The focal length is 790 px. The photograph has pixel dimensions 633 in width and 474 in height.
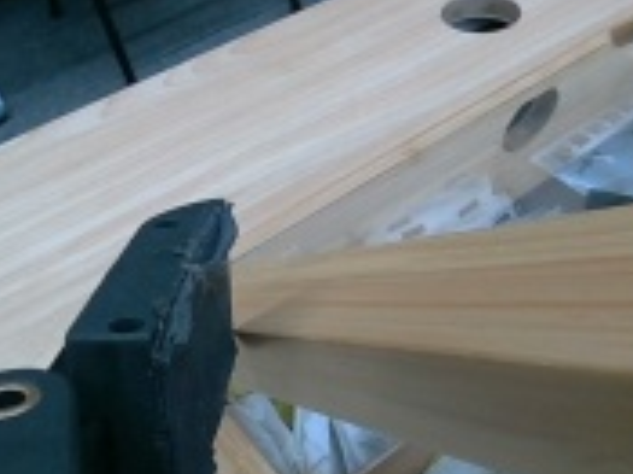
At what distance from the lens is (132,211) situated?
15.62 inches

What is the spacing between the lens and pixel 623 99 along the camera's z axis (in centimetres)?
30.1

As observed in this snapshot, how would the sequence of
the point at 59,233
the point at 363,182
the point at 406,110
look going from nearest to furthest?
the point at 363,182
the point at 59,233
the point at 406,110

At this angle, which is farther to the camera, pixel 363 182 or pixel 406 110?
pixel 406 110

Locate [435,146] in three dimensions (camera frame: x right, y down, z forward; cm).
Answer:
(4.3, -3.2, 27.9)

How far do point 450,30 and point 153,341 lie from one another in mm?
438

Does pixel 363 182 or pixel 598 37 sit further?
pixel 598 37

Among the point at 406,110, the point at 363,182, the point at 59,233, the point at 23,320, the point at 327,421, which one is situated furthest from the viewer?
the point at 406,110

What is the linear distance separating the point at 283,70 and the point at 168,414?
0.41 m

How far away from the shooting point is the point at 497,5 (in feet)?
1.66

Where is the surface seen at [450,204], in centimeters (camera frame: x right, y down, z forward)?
(4.7, -1.1, 27.6)

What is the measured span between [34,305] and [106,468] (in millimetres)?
290

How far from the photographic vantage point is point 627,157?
28.2 centimetres

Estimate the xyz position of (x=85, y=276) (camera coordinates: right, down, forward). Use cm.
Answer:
(-10.6, 1.9, 36.7)

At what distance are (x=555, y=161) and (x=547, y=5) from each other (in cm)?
25.2

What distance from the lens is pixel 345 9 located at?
20.52 inches

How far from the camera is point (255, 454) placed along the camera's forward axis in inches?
8.08

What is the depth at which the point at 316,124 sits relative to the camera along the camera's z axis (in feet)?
1.42

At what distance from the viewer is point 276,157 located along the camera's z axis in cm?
41.6

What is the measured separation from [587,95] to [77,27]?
182.0cm

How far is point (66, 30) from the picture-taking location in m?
1.93

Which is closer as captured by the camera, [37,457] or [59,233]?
[37,457]

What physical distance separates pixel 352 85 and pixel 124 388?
1.275 feet
